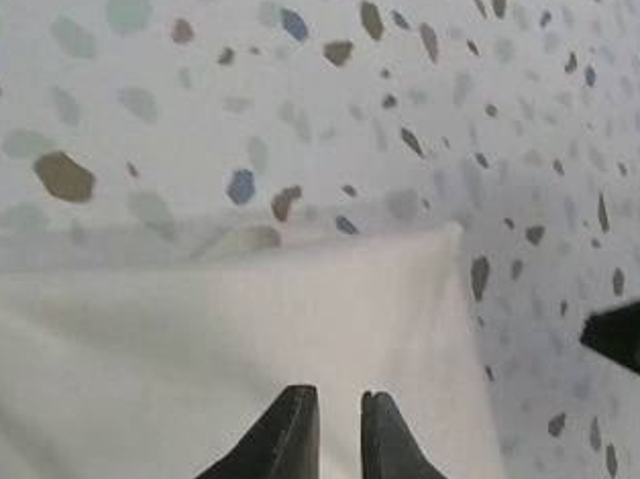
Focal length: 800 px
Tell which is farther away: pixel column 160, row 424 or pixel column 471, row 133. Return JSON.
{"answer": "pixel column 471, row 133"}

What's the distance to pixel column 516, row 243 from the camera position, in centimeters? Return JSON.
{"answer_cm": 43.0}

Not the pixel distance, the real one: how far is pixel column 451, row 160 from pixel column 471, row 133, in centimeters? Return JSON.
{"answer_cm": 2.5}

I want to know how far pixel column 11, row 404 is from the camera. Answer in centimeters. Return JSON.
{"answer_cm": 24.8}

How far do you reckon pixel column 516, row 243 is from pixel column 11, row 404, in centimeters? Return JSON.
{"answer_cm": 27.6}

